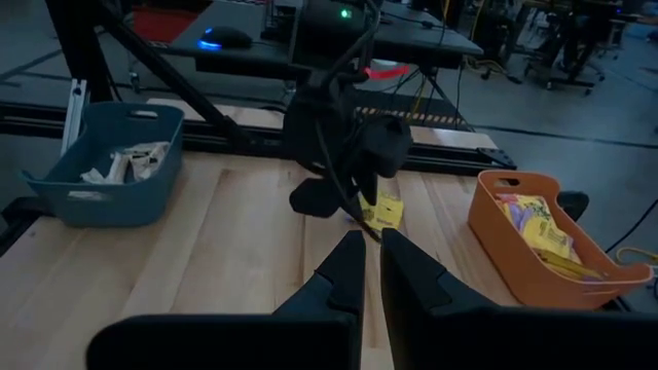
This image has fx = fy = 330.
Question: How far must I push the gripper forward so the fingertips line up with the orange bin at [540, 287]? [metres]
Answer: 0.217 m

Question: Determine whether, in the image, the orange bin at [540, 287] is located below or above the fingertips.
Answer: Below

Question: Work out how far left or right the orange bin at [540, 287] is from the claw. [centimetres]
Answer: Right: 22.7 cm

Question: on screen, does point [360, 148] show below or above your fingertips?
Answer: Above

